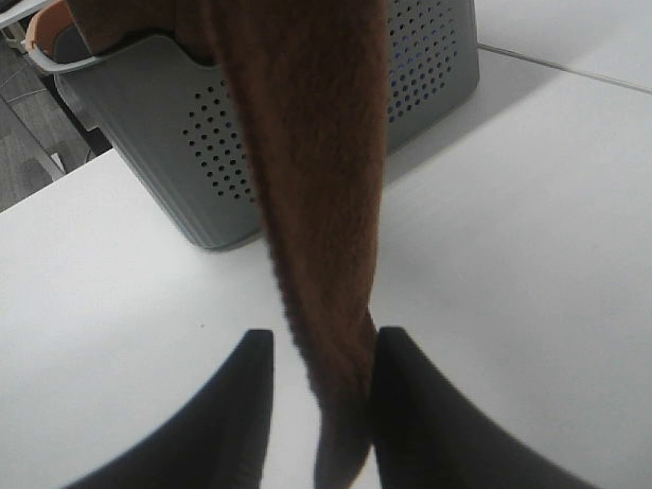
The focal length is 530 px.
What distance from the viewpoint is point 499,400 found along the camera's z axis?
27.4cm

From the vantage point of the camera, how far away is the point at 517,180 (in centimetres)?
37.5

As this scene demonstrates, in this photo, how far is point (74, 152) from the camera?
223.0cm

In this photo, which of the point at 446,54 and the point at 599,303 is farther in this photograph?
the point at 446,54

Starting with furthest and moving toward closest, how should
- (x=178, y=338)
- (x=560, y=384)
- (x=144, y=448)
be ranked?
1. (x=178, y=338)
2. (x=560, y=384)
3. (x=144, y=448)

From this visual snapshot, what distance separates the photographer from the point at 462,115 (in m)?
0.442

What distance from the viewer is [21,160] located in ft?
7.575

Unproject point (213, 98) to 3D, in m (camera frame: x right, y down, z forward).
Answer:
(-0.075, -0.097, 0.350)

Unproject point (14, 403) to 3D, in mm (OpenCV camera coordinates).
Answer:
(-221, 113, 382)

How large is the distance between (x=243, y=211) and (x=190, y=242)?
0.061m

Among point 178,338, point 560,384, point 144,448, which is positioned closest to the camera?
point 144,448

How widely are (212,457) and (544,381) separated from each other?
0.242 meters

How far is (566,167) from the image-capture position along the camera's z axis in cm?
36.9

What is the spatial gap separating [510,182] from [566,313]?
4.53 inches

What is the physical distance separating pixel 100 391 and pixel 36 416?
48 millimetres

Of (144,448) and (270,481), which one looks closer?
(144,448)

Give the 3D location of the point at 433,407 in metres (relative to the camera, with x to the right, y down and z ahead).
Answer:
(0.017, 0.026, 0.085)

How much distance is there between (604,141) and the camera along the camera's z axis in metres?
0.374

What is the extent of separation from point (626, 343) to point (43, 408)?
0.366 metres

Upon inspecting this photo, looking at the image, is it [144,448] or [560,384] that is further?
[560,384]

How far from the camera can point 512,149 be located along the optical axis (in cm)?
39.9

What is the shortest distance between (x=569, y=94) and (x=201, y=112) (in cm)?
28.4

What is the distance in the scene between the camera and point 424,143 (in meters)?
0.437
